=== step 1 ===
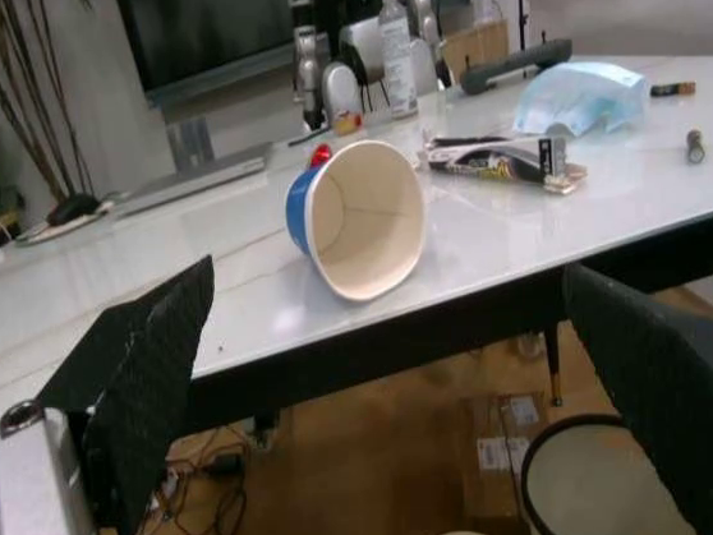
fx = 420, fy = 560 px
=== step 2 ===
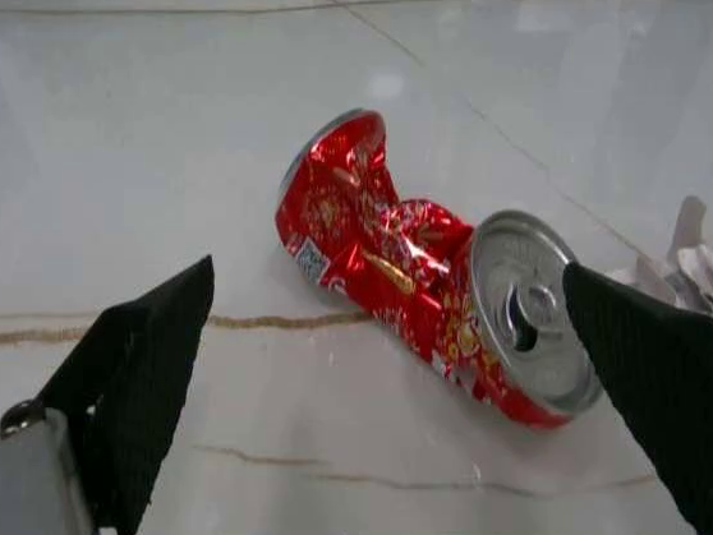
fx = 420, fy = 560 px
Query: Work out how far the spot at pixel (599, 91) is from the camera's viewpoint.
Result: Looks like 26.3 cm.
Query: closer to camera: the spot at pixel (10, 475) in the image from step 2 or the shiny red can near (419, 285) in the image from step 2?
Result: the spot at pixel (10, 475) in the image from step 2
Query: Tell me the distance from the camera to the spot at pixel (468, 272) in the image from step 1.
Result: About 29.6 cm.
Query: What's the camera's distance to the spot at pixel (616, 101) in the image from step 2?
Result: That's 25.6 cm.
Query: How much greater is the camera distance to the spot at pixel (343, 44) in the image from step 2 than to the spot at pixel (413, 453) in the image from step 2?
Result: It's 18.4 cm deeper.
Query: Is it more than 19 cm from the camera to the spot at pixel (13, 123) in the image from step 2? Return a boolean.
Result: true
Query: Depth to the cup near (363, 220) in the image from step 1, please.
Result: 36.1 cm from the camera.
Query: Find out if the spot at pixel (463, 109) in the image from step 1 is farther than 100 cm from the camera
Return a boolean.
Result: false
